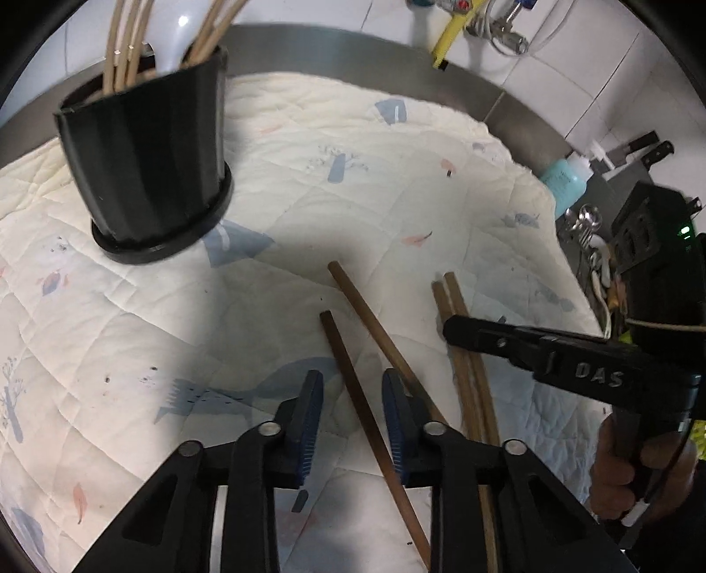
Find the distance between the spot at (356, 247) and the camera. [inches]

Roughly 7.1 in.

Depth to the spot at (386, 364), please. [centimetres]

Roughly 15.0 cm.

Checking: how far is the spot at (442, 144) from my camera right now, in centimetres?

Roughly 29.1 cm.

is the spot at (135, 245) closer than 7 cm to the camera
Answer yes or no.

No.

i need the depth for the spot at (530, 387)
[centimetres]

Roughly 17.0 cm.

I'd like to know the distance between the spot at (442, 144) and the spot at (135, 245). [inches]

Roughly 13.5 in.

